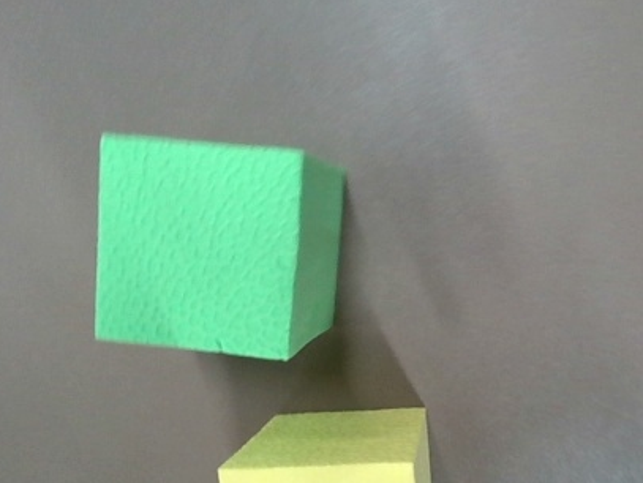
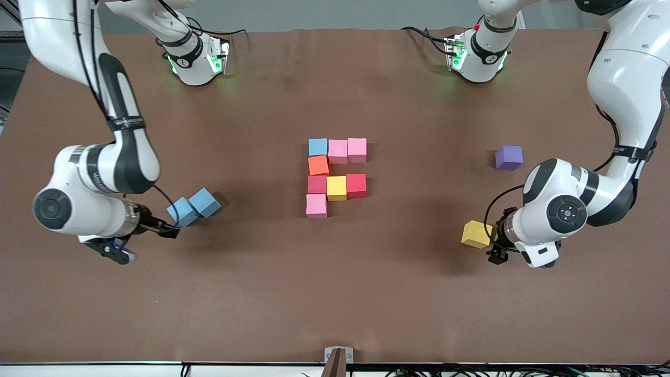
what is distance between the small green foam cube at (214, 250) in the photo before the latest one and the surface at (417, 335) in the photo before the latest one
approximately 8.9 centimeters
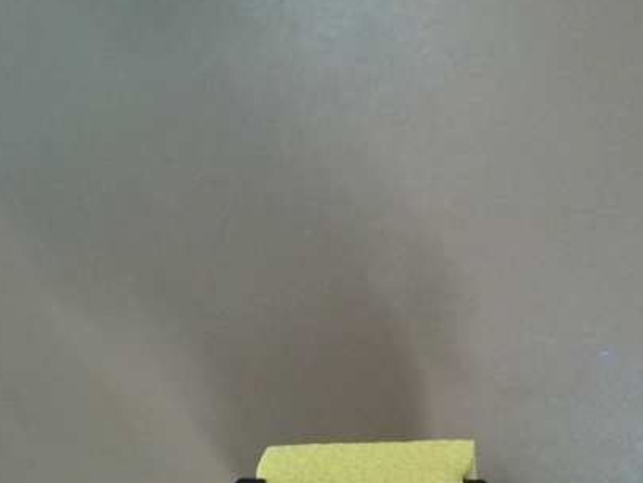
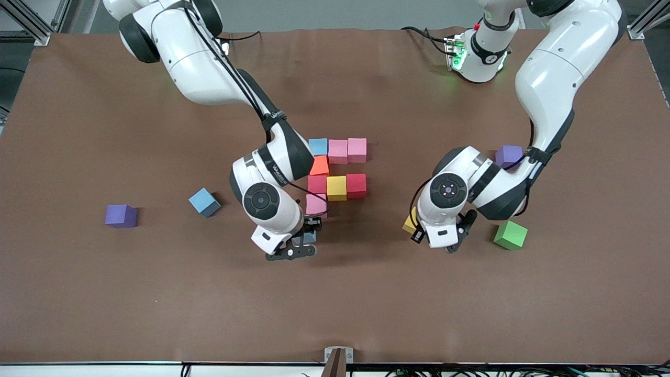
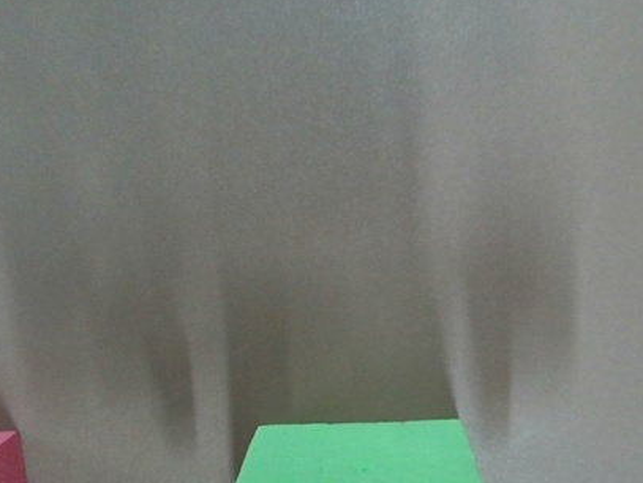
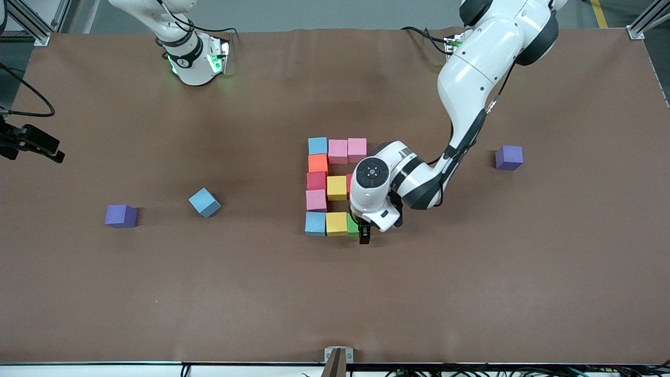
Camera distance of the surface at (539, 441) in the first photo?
approximately 22.0 centimeters
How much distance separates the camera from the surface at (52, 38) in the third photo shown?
approximately 25.0 centimeters
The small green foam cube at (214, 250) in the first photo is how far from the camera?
approximately 18.1 centimeters
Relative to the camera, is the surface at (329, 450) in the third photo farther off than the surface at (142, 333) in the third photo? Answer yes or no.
no
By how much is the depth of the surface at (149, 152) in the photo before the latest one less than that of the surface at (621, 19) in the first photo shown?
3.6 centimeters
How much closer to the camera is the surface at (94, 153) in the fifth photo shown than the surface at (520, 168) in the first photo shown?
4.4 centimeters
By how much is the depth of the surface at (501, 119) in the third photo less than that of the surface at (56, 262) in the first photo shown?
4.7 centimeters
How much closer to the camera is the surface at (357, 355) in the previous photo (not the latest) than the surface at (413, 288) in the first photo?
5.5 centimeters
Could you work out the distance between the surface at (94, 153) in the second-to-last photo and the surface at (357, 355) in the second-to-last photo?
approximately 9.0 centimeters
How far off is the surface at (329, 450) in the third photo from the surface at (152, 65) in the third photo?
approximately 15.8 centimeters
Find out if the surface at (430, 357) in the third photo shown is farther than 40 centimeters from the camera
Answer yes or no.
no
